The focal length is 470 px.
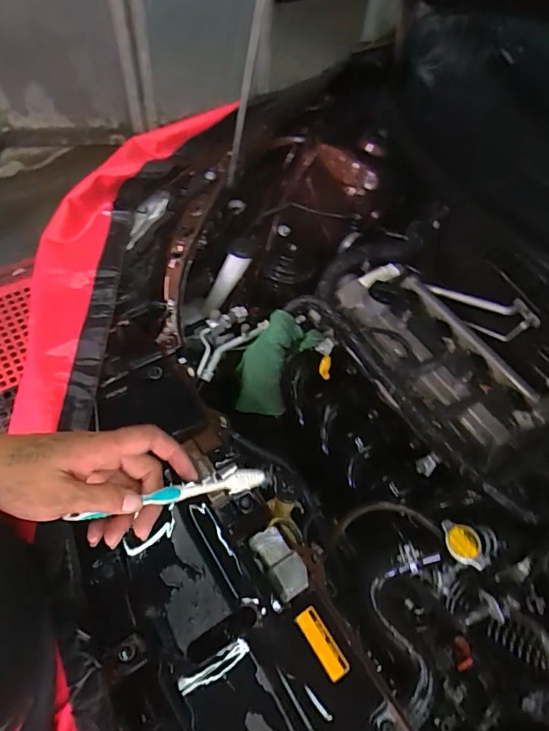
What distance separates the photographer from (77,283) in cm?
72.9

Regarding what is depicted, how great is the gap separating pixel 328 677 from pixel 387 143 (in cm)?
82.1

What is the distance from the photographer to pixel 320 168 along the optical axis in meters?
0.893

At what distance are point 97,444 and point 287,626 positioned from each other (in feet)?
1.136

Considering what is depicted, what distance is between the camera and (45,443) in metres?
0.353

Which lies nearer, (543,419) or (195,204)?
(543,419)

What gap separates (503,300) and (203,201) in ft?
1.959

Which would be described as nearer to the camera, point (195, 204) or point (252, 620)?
point (252, 620)

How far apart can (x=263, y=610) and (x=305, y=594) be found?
5.5cm

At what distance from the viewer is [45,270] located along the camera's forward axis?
28.26 inches

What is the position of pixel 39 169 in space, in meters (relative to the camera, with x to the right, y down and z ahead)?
(-1.007, -0.840, 2.016)

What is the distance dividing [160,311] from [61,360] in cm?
18.9

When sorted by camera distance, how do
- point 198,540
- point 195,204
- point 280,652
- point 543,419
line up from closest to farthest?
point 280,652 < point 198,540 < point 543,419 < point 195,204

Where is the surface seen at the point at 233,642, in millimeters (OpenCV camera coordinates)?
(-46, 315, 534)

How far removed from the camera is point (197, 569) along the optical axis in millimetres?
583

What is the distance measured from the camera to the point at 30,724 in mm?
387

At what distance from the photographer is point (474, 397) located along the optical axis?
725mm

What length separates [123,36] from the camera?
1.699 meters

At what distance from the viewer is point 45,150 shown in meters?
2.050

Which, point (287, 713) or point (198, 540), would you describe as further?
point (198, 540)

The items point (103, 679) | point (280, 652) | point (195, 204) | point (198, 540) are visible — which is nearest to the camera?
point (103, 679)

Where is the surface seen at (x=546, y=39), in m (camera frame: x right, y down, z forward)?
(0.412, -0.495, 0.714)

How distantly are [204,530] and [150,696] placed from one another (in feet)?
0.600
